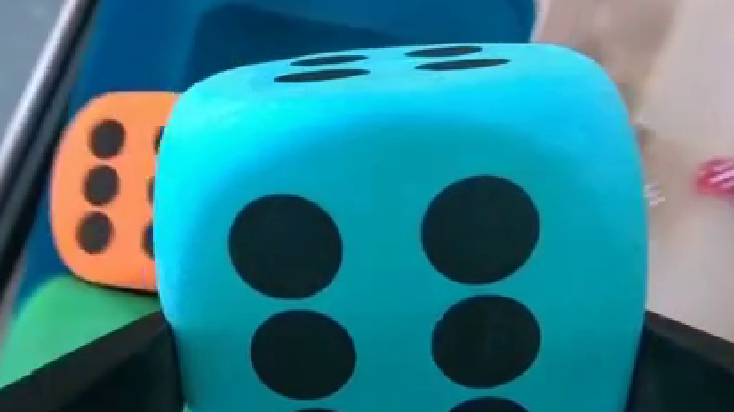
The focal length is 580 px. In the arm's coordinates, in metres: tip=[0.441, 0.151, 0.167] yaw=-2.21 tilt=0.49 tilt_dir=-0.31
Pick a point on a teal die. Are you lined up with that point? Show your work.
Teal die: at (402, 199)
Spot straight below the gripper: (403, 324)
Error right in the image: about 0.003 m
Error up in the image: about 0.020 m
Image right, in the arm's axes = (cos(yaw), sin(yaw)) = (cos(-2.21), sin(-2.21)) = (-0.597, -0.803)
Image up, in the arm's axes = (-sin(yaw), cos(yaw)) = (0.803, -0.597)
Move = error right * image right + error up * image up = 0.003 * (-0.597, -0.803) + 0.020 * (0.803, -0.597) = (0.014, -0.014) m
Goal = tip + move = (0.441, 0.151) + (0.014, -0.014) = (0.455, 0.137) m
Distance to move = sqrt(0.014^2 + (-0.014)^2) = 0.01980 m
Lined up (within 0.02 m)? 0.01980 < 0.02, so yes
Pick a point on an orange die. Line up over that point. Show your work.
Orange die: at (102, 212)
Spot straight below the gripper: (403, 324)
Error right in the image: about -0.125 m
Error up in the image: about 0.036 m
Image right, in the arm's axes = (cos(yaw), sin(yaw)) = (cos(-2.21), sin(-2.21)) = (-0.597, -0.803)
Image up, in the arm's axes = (-sin(yaw), cos(yaw)) = (0.803, -0.597)
Move = error right * image right + error up * image up = -0.125 * (-0.597, -0.803) + 0.036 * (0.803, -0.597) = (0.104, 0.079) m
Goal = tip + move = (0.441, 0.151) + (0.104, 0.079) = (0.545, 0.230) m
Distance to move = sqrt(0.104^2 + 0.079^2) = 0.131 m
Already lined up (within 0.02 m)? 0.131 >= 0.02, so no
